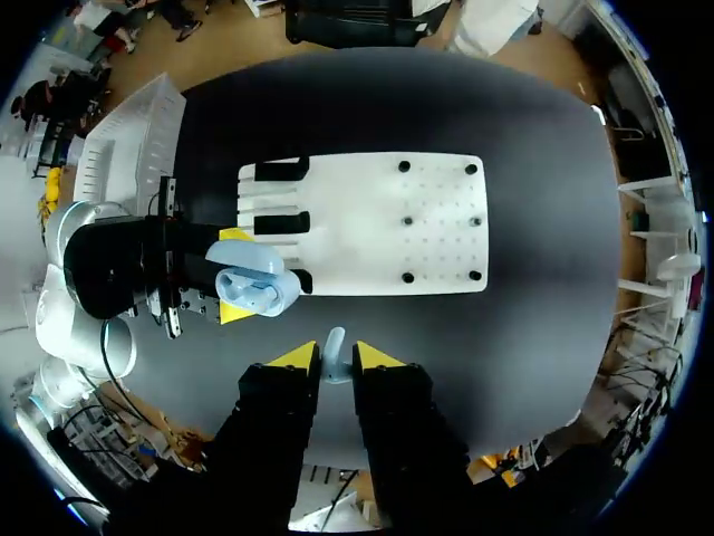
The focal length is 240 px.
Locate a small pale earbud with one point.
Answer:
[336,346]

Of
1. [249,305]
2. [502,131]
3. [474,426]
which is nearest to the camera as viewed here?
[249,305]

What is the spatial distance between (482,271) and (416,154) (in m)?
0.154

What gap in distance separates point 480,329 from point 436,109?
28.2cm

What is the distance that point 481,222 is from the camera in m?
0.229

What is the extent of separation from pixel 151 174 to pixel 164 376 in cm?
37.3

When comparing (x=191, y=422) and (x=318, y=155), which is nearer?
(x=318, y=155)

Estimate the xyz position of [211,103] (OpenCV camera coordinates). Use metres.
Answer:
(-0.208, -0.247, 0.266)

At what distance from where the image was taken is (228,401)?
307mm

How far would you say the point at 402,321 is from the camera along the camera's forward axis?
263 millimetres

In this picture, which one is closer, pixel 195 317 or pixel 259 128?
pixel 259 128

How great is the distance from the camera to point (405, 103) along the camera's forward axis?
0.239 meters

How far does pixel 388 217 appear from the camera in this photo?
0.248 m

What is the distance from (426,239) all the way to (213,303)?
0.213m

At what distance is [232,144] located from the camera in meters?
0.268

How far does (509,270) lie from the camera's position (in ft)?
0.794

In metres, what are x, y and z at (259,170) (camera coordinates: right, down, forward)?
(-0.093, -0.099, 0.234)

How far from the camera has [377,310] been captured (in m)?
0.265
